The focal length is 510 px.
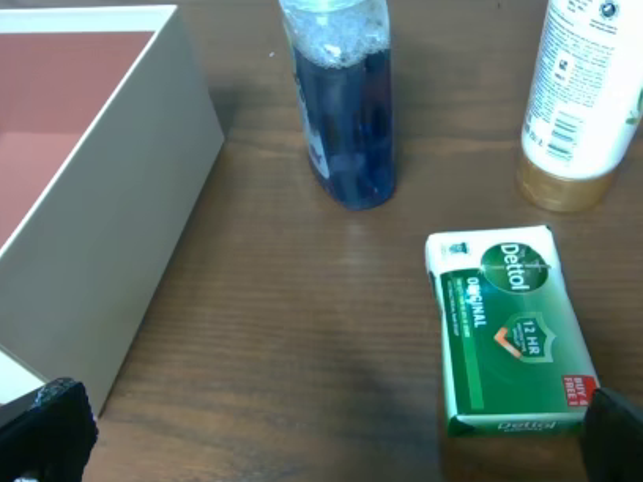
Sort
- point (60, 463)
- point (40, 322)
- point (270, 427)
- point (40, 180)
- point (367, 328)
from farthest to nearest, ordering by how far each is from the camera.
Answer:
point (40, 180)
point (367, 328)
point (270, 427)
point (40, 322)
point (60, 463)

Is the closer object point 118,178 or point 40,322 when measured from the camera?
point 40,322

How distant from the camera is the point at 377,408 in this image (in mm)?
208

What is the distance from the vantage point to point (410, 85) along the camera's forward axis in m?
0.338

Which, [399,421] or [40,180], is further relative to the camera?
[40,180]

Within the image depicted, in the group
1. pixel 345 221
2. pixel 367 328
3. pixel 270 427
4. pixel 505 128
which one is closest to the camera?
pixel 270 427

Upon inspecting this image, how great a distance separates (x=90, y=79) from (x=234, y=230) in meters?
0.140

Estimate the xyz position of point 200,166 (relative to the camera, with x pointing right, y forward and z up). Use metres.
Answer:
(-0.071, 0.302, 0.044)

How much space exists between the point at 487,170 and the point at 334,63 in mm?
114

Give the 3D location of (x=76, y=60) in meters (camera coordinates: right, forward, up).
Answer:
(-0.148, 0.310, 0.109)

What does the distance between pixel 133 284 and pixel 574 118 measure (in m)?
0.217

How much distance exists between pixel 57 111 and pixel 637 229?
35.5 cm

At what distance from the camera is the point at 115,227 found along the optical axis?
226 mm

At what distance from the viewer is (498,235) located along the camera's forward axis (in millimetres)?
219

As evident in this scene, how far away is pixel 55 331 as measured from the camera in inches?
7.70

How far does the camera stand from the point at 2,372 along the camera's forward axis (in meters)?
0.192

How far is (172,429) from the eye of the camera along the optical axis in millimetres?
215

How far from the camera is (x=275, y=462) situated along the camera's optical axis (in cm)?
20.1

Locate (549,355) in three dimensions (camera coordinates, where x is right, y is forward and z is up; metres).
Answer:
(0.081, 0.180, -0.041)

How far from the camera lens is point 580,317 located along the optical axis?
0.724 ft

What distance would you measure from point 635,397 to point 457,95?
0.205 metres

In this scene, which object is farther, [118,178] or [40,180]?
[40,180]

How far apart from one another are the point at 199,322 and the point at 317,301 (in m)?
0.058
